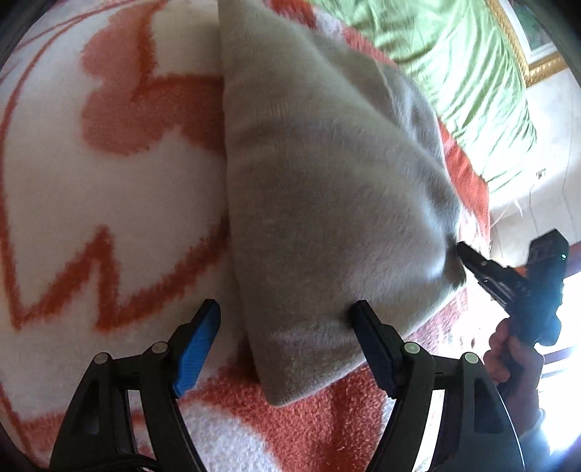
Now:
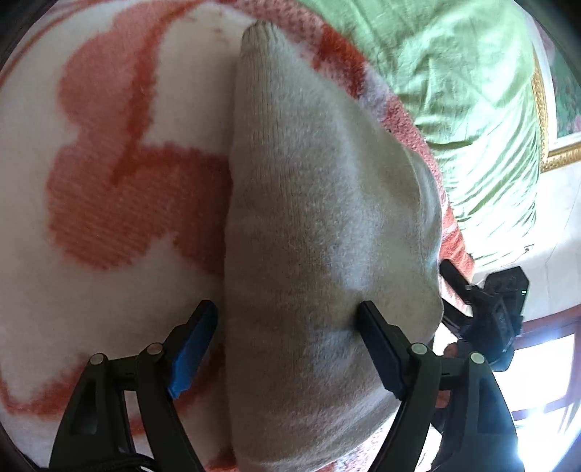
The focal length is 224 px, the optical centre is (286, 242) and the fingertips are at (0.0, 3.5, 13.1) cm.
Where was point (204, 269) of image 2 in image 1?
[207, 148]
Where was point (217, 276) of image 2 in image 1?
[219, 156]
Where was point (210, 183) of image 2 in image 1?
[205, 90]
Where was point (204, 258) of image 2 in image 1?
[206, 139]
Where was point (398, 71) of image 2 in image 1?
[342, 5]
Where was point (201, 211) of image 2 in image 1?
[201, 108]
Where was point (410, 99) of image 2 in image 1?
[362, 26]
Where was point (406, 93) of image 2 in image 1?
[357, 22]
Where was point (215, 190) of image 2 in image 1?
[209, 93]
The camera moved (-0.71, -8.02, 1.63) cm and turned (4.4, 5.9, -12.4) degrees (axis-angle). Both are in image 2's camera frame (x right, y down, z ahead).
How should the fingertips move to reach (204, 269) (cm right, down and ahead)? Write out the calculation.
In image 1: (207, 148)
Lens distortion: too large to triangulate
Depth by eye: about 11.6 cm
Right of the camera: about -4.5 cm
Down from the camera: about 1.5 cm
From the fingertips = (right, down, depth) - fingertips = (-4.5, 1.5, 11.6) - (0.0, 3.5, 13.1) = (-4.5, -2.0, -1.5) cm
Between the fingers? no
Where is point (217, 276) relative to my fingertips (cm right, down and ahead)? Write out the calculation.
In image 1: (219, 156)
Lens distortion: too large to triangulate
Depth by eye: about 12.0 cm
Right of the camera = (x - centre x) * depth / focal length = (217 - 286) * 12.0 / 224 = -3.7 cm
Down from the camera = (y - centre y) * depth / focal length = (276 - 242) * 12.0 / 224 = 1.8 cm
From the fingertips = (right, down, depth) - fingertips = (-3.7, 1.8, 12.0) - (0.0, 3.5, 13.1) = (-3.7, -1.7, -1.1) cm
Between the fingers? maybe
